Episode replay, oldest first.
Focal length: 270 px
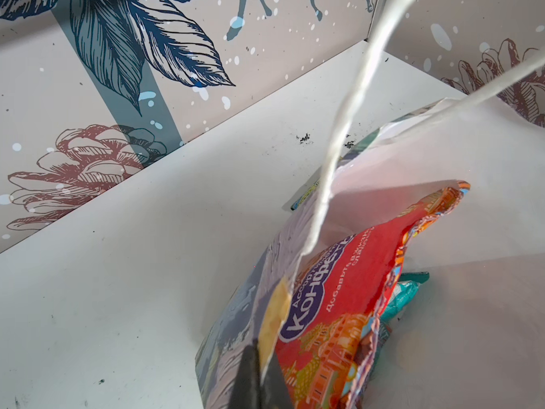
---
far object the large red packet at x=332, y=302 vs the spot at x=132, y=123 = spot at x=132, y=123
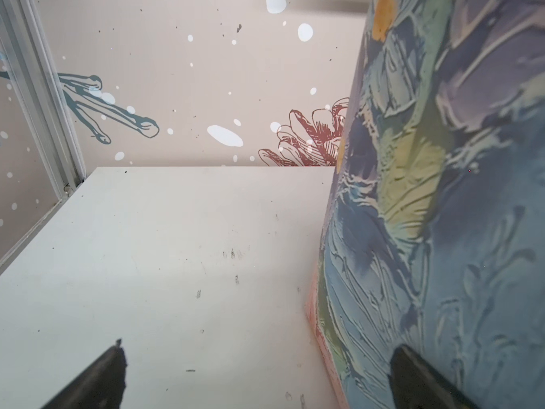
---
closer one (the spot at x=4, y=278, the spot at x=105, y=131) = spot at x=4, y=278
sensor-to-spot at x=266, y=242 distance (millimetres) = 325
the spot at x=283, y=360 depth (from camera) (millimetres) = 214
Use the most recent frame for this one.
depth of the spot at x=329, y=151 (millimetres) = 513
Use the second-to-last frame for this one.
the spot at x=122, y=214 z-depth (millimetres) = 436
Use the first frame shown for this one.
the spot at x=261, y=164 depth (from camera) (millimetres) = 490
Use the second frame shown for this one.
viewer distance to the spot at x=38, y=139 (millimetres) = 397
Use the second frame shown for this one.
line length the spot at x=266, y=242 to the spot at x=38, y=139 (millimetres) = 387
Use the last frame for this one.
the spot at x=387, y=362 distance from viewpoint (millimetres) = 113
